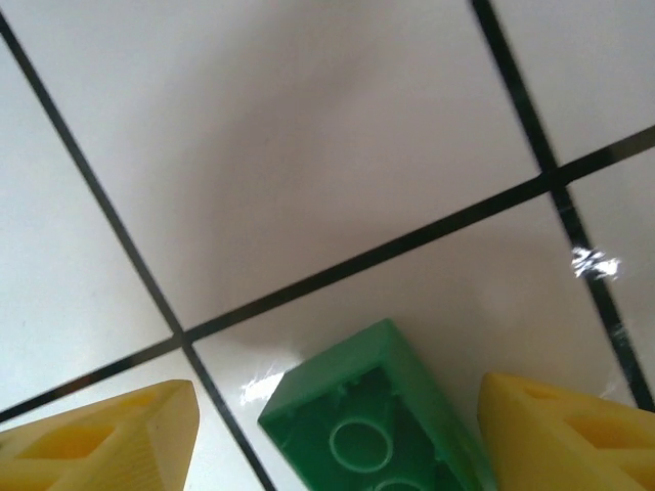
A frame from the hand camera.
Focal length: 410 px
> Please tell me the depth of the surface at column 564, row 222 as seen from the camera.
8.3 centimetres
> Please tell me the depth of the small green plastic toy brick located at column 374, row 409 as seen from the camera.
8.3 centimetres
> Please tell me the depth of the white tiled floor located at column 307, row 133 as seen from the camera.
9.0 centimetres
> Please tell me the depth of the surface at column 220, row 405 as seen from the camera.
11.3 centimetres
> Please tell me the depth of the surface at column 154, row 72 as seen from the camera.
9.3 centimetres
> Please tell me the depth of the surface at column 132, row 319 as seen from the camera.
11.2 centimetres
